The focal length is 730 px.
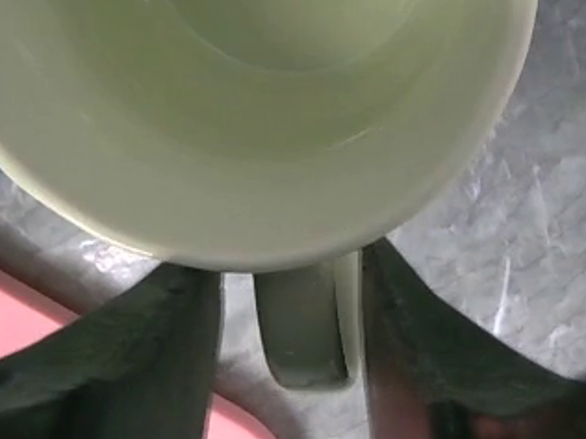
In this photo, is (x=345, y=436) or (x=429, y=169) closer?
(x=429, y=169)

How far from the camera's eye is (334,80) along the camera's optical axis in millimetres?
174

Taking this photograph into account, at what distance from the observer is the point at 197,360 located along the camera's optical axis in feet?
0.406

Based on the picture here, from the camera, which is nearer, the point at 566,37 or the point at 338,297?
the point at 338,297

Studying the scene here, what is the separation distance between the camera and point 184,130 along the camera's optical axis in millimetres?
139

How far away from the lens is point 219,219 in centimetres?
11.9

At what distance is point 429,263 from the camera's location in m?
0.209

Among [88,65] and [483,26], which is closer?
[483,26]

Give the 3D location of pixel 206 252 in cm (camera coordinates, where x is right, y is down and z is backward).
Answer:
(-1.3, 0.5, -11.5)

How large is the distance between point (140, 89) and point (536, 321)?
0.135m

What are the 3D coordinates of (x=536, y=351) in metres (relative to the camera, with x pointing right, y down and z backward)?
(0.072, 0.039, -0.218)

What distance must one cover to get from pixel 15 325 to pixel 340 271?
14.6 centimetres

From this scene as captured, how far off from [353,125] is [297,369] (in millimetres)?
45

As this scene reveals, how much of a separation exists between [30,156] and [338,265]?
0.174ft

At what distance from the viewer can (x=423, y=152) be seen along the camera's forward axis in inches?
4.20

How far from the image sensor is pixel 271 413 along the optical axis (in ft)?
0.791

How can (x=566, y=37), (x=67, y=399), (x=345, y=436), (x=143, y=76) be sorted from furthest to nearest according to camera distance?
1. (x=345, y=436)
2. (x=566, y=37)
3. (x=143, y=76)
4. (x=67, y=399)

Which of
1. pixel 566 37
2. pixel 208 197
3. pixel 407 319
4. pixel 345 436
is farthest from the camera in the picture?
pixel 345 436

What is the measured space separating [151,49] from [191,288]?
0.065m

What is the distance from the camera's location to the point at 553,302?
0.210 m

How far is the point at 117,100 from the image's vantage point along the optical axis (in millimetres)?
135

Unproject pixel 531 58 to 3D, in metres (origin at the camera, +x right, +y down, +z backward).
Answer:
(0.060, -0.041, -0.179)

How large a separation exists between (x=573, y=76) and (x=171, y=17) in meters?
0.102
